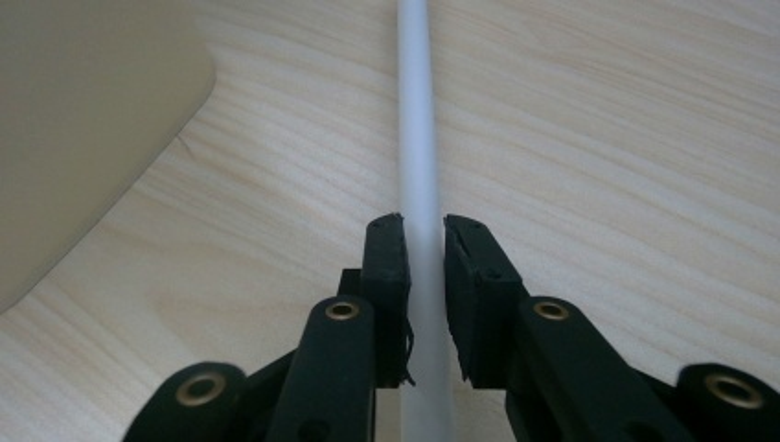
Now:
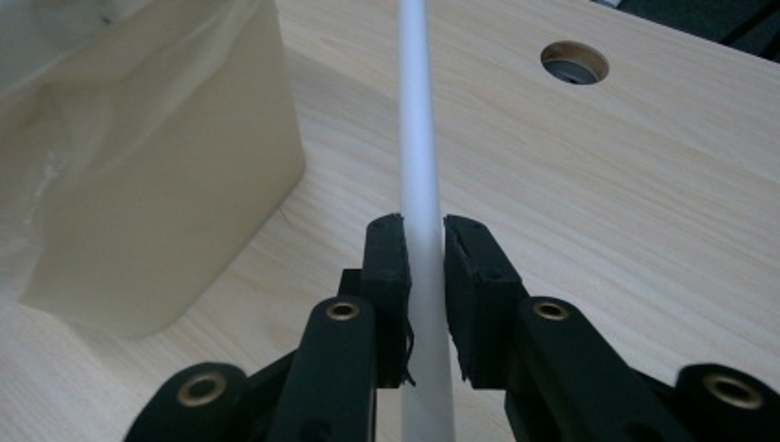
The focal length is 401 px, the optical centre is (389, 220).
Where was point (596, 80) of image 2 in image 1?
out of view
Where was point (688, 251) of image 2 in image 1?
[742, 158]
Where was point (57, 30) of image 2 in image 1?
out of view
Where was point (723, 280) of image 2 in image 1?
out of view
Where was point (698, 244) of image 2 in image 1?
[753, 148]
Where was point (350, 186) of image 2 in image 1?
[278, 101]
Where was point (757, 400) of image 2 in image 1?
on the gripper
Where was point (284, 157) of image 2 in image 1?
[166, 50]
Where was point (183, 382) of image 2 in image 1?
on the gripper
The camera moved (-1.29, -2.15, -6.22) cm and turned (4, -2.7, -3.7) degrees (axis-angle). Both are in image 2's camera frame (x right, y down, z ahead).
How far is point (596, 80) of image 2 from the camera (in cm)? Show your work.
Same point in image 1: out of view, so can't triangulate
Estimated depth ~ 29.5 cm
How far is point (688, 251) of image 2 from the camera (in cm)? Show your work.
Same point in image 1: (742, 158)
Lens distortion: small
With the camera's turn undone = (742, 158) rotated by (-4, 2.7, 3.7) degrees = (777, 209)
Disparity in x = 777 - 688 = 89 px
Pixels from centre = 777 - 389 = 388 px
Depth = (focal length * move right - pixels from centre * move ahead) / disparity = (401 * (-1.29) - 388 * (-6.22)) / 89 = (-517.29 - (-2413.36)) / 89 = 1896.07 / 89 = 21.3 cm
